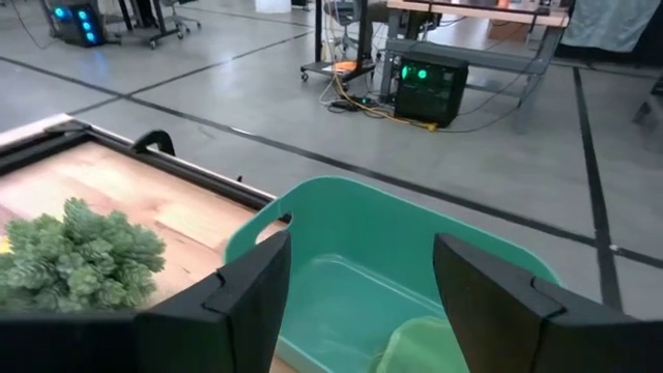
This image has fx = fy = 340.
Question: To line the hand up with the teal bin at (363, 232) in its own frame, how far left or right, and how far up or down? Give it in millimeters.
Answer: You'd move 28 mm to the right and 144 mm down.

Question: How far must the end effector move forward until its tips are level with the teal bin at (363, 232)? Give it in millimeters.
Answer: 277 mm more.

